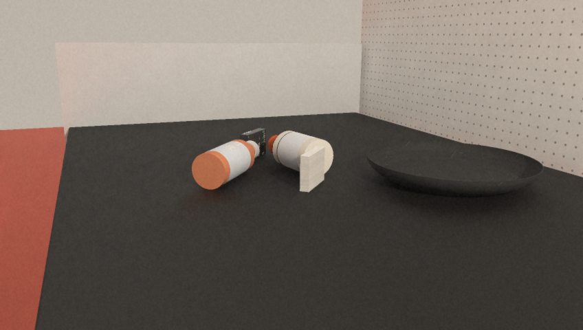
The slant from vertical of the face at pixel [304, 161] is 0 deg.
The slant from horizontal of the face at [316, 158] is 90 deg.
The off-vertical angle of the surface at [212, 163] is 0 deg.
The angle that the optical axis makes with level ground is 14 deg.
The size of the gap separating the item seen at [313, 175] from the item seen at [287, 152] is 1 centimetre.
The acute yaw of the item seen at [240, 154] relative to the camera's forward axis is 19 deg.
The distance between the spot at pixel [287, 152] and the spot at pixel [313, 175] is 9 centimetres.
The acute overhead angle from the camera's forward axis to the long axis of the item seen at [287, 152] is 34 deg.
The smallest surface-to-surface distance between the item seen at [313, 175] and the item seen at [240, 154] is 9 centimetres.
